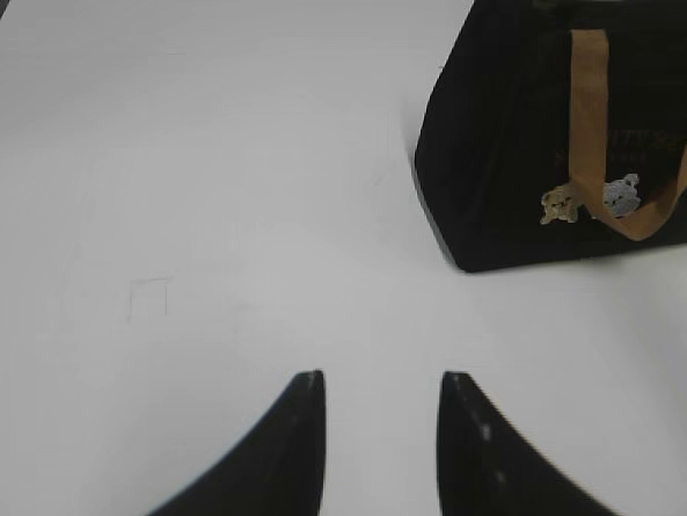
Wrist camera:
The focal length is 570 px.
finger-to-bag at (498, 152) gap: 12.3 inches
